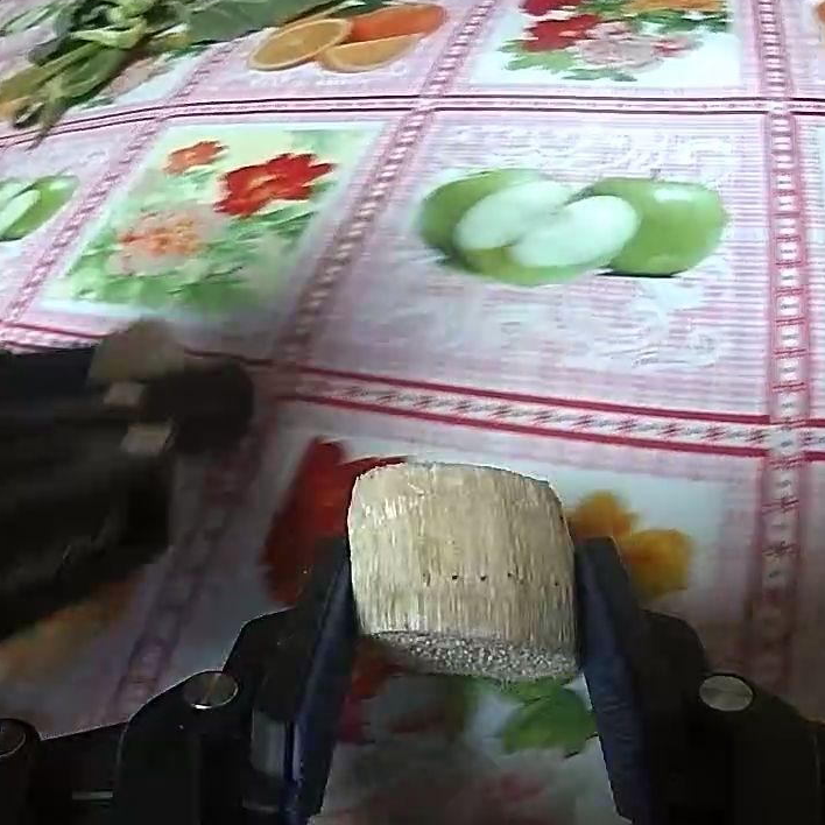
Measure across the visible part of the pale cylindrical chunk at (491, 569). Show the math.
Actual size ≈ 3.3 cm
Edges: (352, 575), (573, 567)
Size in the image = √((573 - 352)² + (575 - 567)²) = 221 px
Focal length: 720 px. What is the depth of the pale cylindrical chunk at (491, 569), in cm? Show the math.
Distance = focal length × actual size / size in the image = 720 × 3.3 / 221 = 10.8 cm
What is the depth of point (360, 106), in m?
0.250
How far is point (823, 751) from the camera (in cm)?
6.8
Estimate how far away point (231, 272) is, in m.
0.206
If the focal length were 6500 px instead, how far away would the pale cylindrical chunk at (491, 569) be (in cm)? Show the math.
Distance = focal length × actual size / size in the image = 6500 × 3.3 / 221 = 97.1 cm
